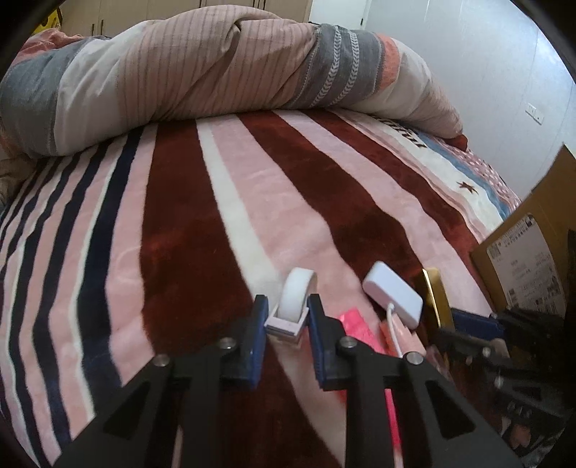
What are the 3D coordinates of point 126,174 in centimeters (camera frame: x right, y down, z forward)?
(-21.4, -9.2, 22.7)

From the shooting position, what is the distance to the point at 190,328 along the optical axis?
123mm

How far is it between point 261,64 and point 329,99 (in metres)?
0.158

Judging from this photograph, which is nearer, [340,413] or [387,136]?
[340,413]

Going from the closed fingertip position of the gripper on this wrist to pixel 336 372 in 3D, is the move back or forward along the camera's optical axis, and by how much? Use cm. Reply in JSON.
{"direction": "back", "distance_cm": 6.3}

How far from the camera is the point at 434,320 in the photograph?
0.440ft

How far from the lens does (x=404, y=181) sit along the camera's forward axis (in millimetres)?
256

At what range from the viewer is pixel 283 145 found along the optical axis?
0.926 ft

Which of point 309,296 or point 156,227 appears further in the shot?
point 156,227

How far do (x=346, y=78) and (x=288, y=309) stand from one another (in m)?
0.412

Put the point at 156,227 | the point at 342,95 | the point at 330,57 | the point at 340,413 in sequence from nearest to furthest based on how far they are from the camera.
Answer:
the point at 340,413 < the point at 156,227 < the point at 330,57 < the point at 342,95

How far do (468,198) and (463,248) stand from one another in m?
0.154

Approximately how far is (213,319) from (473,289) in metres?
0.244

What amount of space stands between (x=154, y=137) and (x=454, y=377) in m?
0.487

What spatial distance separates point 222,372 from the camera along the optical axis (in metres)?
0.068

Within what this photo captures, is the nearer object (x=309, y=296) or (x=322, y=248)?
(x=309, y=296)

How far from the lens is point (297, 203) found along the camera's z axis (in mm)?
202

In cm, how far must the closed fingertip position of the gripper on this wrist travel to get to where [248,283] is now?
3.2

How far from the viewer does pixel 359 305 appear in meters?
0.148

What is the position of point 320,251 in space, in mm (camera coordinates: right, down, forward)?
(26, 6, 170)

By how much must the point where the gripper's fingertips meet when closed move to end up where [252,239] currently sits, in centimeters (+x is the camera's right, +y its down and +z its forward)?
(-2.6, -3.8, 4.1)

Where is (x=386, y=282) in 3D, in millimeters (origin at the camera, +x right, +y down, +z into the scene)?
(72, 28, 147)

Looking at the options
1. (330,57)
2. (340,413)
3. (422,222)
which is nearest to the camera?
(340,413)

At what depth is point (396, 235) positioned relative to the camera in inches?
7.49

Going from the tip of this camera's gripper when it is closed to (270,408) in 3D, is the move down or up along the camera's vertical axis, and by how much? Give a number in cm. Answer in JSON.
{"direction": "down", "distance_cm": 6.0}

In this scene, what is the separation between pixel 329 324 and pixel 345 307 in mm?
58

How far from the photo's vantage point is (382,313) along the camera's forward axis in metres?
0.146
